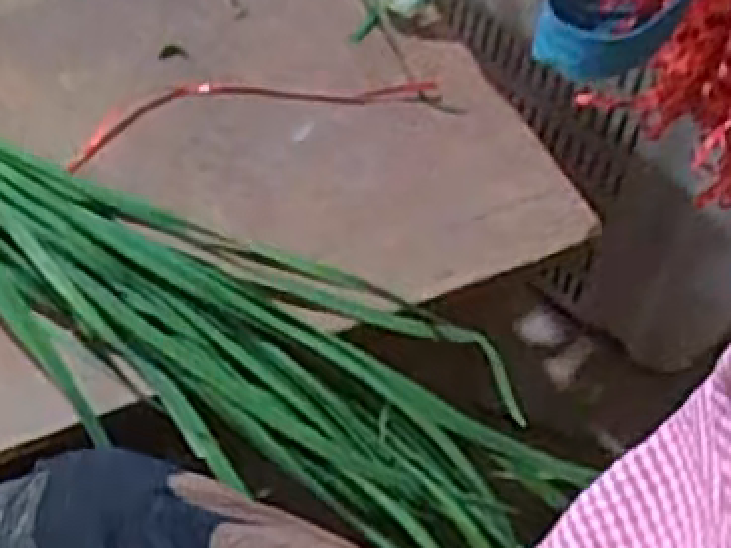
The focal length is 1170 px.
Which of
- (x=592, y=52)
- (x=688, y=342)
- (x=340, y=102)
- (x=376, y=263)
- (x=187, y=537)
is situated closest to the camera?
(x=187, y=537)

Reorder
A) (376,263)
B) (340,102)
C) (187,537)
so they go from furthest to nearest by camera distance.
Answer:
(340,102) > (376,263) > (187,537)

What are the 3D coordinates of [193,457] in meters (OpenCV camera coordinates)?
(-0.085, 0.091, 0.572)

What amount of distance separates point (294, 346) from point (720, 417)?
0.33m

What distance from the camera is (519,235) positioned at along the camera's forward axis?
0.69 m

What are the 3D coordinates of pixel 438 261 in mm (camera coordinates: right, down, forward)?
(40, -7, 663)

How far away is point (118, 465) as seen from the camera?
0.44 meters

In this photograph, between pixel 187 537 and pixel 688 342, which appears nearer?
pixel 187 537

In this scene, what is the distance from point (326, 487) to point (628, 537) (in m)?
0.24

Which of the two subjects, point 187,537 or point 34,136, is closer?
point 187,537

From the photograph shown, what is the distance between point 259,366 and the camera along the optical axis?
593mm

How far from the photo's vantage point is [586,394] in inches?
36.01

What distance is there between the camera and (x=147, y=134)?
0.68 metres

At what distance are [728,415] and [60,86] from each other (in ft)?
1.62

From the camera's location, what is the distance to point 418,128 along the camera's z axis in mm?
712

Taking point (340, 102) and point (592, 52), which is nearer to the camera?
point (592, 52)

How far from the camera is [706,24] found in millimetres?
587

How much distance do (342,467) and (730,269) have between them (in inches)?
15.04

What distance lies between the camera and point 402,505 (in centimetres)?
58.0

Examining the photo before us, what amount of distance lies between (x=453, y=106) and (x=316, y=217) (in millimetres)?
128

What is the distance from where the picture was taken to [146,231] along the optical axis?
623 millimetres

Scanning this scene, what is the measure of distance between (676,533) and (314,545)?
0.15m

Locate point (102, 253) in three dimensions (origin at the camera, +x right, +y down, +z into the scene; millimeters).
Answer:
(-137, -11, 602)
